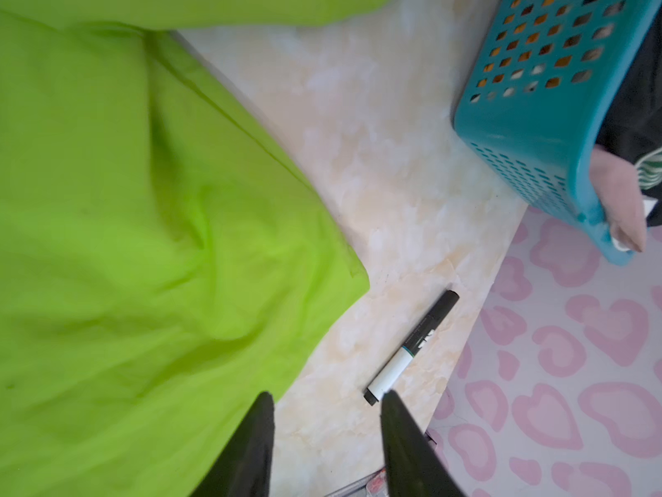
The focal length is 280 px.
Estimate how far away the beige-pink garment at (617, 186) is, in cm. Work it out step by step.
Physical size ≈ 6.9 cm
Edge pixels: (603, 150), (642, 251)
Size in pixels = √((642 - 603)² + (251 - 150)²) = 108 px
Depth = focal length × physical size / size in pixels = 280 × 6.9 / 108 = 17.9 cm
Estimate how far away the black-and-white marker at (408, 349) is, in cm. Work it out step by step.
Physical size ≈ 14.5 cm
Edge pixels: (367, 401), (455, 292)
Size in pixels = √((455 - 367)² + (401 - 292)²) = 140 px
Depth = focal length × physical size / size in pixels = 280 × 14.5 / 140 = 29.0 cm
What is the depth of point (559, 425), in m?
0.379
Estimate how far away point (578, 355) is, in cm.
37.1
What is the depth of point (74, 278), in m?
0.125
